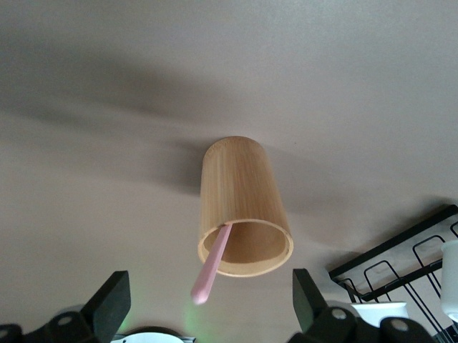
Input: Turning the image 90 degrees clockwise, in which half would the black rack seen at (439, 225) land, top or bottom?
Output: bottom
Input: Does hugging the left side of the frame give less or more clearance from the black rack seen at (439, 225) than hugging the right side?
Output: more
